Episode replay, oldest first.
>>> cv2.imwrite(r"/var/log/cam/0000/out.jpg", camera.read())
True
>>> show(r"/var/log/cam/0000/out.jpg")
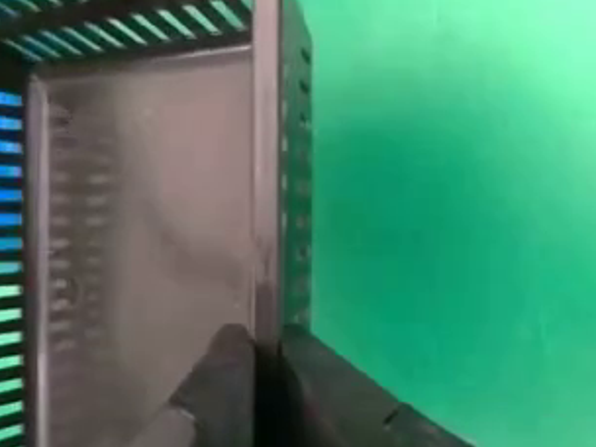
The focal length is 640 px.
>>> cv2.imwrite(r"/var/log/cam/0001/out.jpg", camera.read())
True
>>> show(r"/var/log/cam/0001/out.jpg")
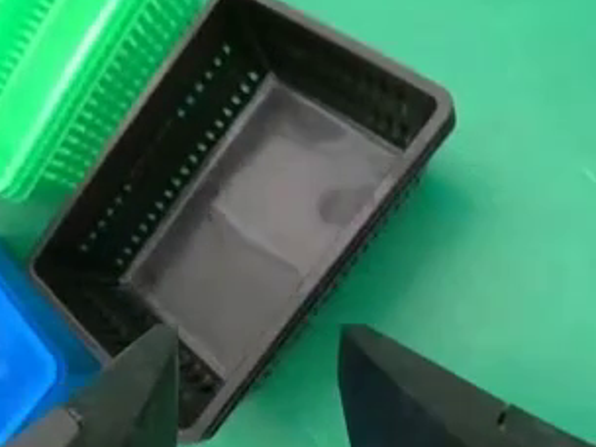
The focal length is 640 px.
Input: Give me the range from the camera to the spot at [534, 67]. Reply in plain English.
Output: About 285 millimetres from the camera.
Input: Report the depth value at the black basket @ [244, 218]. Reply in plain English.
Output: Around 304 millimetres.
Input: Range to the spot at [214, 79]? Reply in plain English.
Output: Estimated at 288 millimetres.
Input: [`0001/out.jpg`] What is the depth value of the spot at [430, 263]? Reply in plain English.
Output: About 278 millimetres from the camera.
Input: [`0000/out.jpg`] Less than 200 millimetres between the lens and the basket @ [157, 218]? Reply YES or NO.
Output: YES
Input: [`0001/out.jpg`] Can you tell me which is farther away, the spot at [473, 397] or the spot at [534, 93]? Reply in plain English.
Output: Probably the spot at [534, 93].
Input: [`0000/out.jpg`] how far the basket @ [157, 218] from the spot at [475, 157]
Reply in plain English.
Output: ~85 millimetres
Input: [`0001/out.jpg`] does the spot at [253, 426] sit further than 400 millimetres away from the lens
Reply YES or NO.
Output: NO
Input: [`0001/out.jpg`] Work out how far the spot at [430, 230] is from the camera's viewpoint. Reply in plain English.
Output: It's roughly 281 millimetres from the lens.
